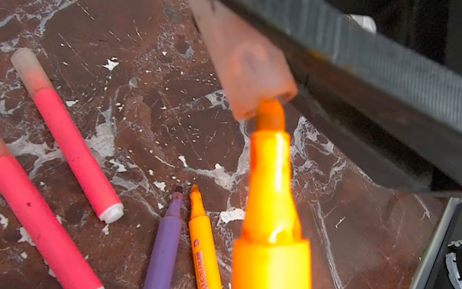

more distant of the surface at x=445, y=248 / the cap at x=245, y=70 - the surface at x=445, y=248
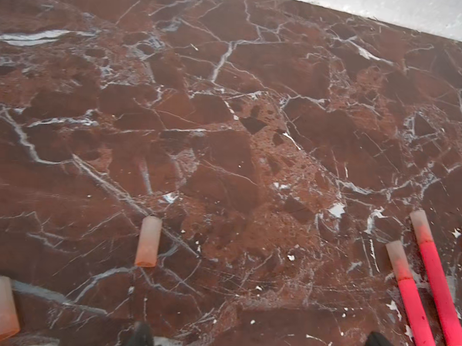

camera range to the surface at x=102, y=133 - 288 millimeters
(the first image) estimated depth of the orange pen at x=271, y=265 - 56 millimeters
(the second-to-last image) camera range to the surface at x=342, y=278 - 271 millimeters
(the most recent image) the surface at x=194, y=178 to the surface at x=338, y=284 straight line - 166 millimeters
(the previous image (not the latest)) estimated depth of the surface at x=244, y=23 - 69 millimeters
